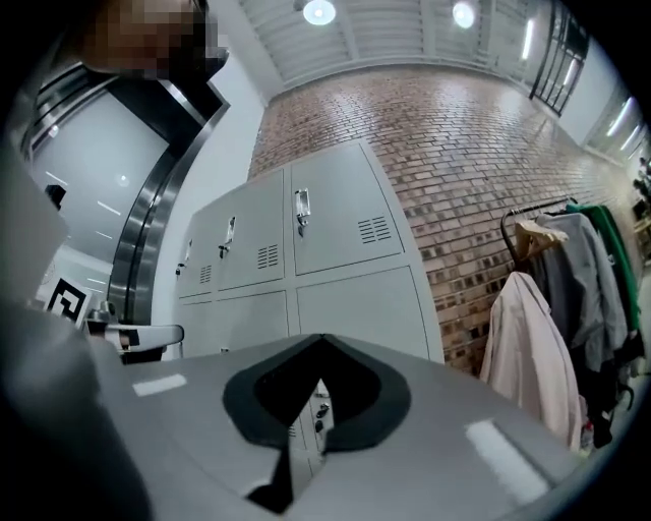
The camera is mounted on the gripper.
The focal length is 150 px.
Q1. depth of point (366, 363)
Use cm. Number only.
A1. 6.3

